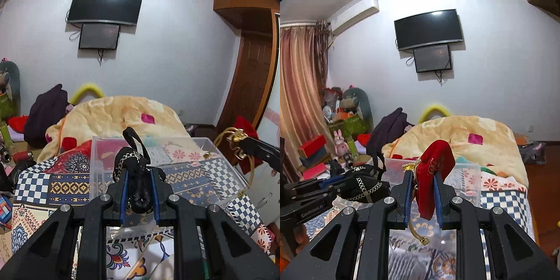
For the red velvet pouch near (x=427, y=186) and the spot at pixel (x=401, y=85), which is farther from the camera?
the spot at pixel (x=401, y=85)

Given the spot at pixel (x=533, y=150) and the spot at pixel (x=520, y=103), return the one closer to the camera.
the spot at pixel (x=533, y=150)

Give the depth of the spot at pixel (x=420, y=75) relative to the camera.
142 centimeters

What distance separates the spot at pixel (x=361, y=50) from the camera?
140 centimeters

